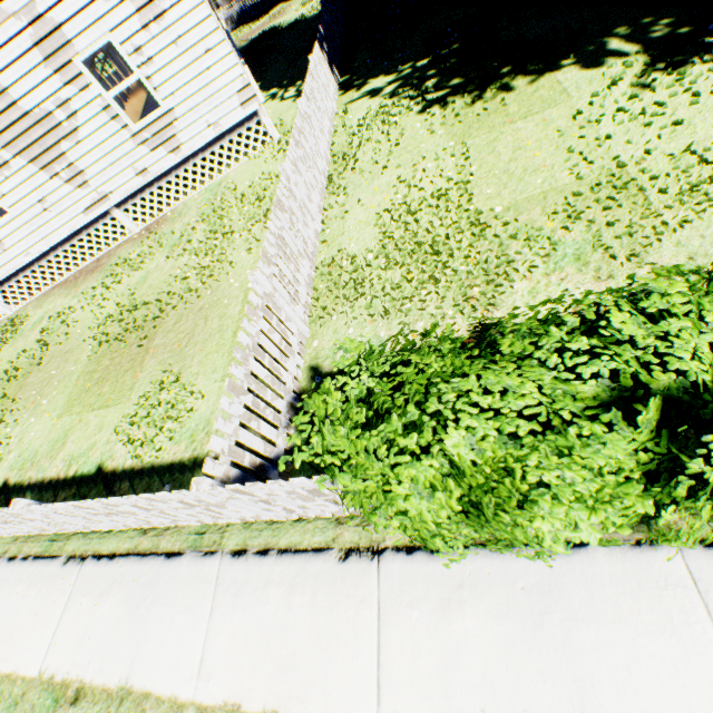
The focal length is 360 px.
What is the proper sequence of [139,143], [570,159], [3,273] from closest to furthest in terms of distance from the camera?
[570,159] < [139,143] < [3,273]

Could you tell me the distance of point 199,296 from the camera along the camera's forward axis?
281 inches

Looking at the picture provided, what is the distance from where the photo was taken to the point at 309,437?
14.1ft

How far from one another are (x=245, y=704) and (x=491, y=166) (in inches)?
284

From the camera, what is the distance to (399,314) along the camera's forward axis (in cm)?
471

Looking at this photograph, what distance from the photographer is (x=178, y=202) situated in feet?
34.6

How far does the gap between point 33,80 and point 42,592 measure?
10.2 metres

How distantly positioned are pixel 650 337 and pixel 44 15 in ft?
38.5

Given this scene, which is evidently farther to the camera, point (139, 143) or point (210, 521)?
point (139, 143)

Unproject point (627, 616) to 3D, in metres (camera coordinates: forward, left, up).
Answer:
(2.39, -1.82, -1.75)

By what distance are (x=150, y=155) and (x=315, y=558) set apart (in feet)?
35.1

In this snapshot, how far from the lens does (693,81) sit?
15.9ft

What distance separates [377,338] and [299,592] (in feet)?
9.58

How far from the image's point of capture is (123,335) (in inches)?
295

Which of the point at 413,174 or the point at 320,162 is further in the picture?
the point at 320,162

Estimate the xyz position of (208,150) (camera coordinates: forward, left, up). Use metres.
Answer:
(9.81, 4.06, 5.66)

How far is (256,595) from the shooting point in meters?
3.45

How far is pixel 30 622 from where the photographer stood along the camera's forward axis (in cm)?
437

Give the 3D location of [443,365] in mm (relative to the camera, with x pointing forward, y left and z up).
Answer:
(2244, -551, -60)

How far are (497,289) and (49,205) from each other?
11.7 meters

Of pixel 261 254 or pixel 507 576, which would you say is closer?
pixel 507 576

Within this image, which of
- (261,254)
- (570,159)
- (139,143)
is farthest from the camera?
(139,143)

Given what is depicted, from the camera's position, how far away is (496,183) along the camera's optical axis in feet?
17.8
